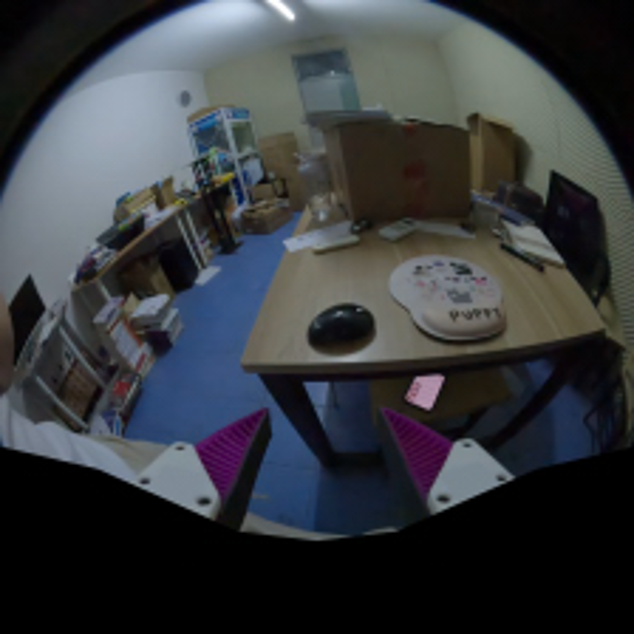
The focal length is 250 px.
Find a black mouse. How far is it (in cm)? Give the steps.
Pixel: (343, 326)
Endpoints: (307, 335), (372, 316)
Size in the image = sqrt((372 - 307)**2 + (335 - 316)**2) = 68 px
Real size ~ 10.2 cm
Distance from the camera = focal length * real size / size in the image = 250 * 10.2 / 68 = 37.5 cm
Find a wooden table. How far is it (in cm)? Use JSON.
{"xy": [417, 349], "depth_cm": 33.3}
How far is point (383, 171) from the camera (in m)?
0.59
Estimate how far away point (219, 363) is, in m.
1.38
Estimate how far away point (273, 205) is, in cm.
286.7
